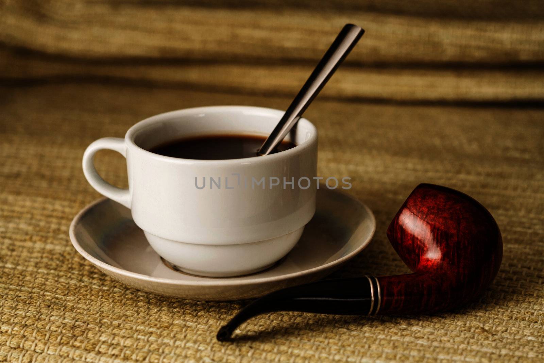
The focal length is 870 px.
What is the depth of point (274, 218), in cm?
38.9
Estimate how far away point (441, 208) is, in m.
0.386
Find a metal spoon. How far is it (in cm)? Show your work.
Position in the image: (313, 85)
Edges: (261, 155), (357, 26)
Size in pixels = √((357 − 261)² + (155 − 26)²) = 161 px
Actual size ≈ 7.6 cm
Depth = focal length × actual size ÷ size in pixels = 870 × 7.6 ÷ 161 = 41.1 cm
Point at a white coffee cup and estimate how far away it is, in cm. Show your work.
Position in the image: (221, 205)
Edges: (84, 169), (314, 205)
Size in pixels = √((314 − 84)² + (205 − 169)²) = 233 px
Actual size ≈ 10.4 cm
Depth = focal length × actual size ÷ size in pixels = 870 × 10.4 ÷ 233 = 38.8 cm
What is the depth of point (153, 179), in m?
0.384
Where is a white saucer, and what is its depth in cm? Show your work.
Position in the image: (154, 276)
Edges: (83, 254), (368, 244)
Size in pixels = √((368 − 83)² + (254 − 244)²) = 285 px
Actual size ≈ 13.9 cm
Depth = focal length × actual size ÷ size in pixels = 870 × 13.9 ÷ 285 = 42.4 cm
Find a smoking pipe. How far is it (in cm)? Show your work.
Position in the image: (424, 247)
Edges: (217, 338), (497, 227)
Size in pixels = √((497 − 217)² + (338 − 227)²) = 301 px
Actual size ≈ 13.0 cm
Depth = focal length × actual size ÷ size in pixels = 870 × 13.0 ÷ 301 = 37.6 cm
